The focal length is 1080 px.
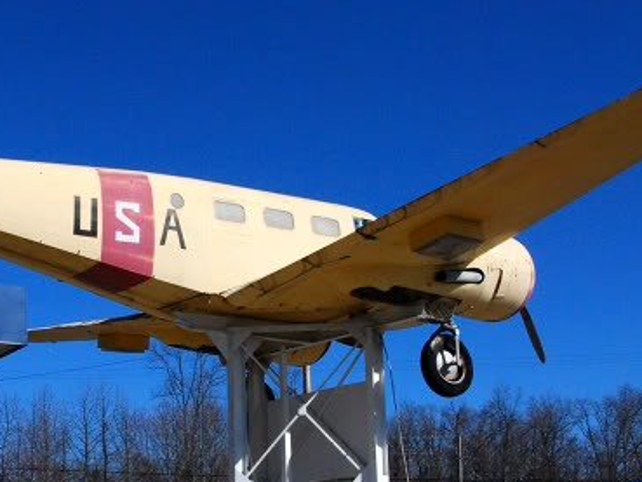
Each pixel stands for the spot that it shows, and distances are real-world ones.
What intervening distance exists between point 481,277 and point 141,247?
4.76 meters

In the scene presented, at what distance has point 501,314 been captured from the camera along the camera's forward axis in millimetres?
16444

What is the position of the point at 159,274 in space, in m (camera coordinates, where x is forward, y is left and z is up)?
(13.96, 2.12, -0.43)

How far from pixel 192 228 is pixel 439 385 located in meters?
4.03

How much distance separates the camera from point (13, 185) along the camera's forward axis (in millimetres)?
12825

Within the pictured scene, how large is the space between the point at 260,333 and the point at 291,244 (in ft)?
4.76

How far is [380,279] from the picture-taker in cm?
1438

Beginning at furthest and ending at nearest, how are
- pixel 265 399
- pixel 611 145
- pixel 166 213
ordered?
pixel 265 399
pixel 166 213
pixel 611 145

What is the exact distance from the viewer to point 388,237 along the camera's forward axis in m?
13.4

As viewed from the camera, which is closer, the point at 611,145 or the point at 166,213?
the point at 611,145

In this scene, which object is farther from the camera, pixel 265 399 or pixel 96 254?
pixel 265 399

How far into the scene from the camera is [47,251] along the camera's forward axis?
42.7ft

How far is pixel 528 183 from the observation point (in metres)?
12.6

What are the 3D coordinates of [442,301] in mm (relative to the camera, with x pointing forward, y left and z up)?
(15208, -1681, -856)

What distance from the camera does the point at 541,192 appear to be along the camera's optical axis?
12905 millimetres

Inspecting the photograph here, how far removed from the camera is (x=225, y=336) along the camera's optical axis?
15.7 meters

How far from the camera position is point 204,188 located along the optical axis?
1477 centimetres

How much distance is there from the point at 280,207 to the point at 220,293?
1703 millimetres

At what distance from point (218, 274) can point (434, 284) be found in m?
2.94

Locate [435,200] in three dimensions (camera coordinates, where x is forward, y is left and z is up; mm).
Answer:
(12647, -1307, 453)

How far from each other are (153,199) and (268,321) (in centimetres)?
274

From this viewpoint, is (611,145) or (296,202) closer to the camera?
(611,145)

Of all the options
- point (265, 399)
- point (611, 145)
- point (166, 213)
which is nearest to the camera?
point (611, 145)
